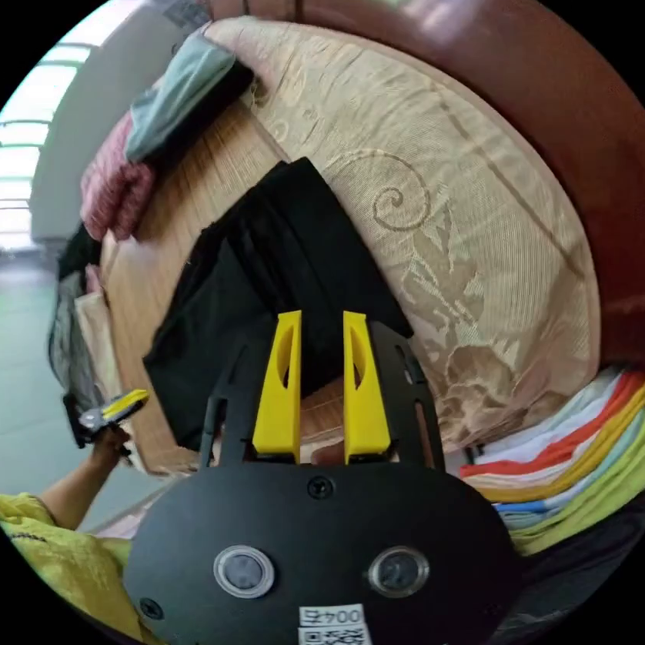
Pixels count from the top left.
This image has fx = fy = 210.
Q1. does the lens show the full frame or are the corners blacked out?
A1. corners are black, fisheye view

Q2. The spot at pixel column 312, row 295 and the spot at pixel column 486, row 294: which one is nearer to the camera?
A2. spot at pixel column 486, row 294

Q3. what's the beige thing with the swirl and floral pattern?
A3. a patterned fabric cover

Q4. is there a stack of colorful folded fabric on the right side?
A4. yes, there is

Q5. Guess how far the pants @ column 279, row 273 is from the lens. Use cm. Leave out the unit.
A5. 21.6

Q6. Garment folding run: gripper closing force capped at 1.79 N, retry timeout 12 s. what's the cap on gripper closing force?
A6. 1.79 N

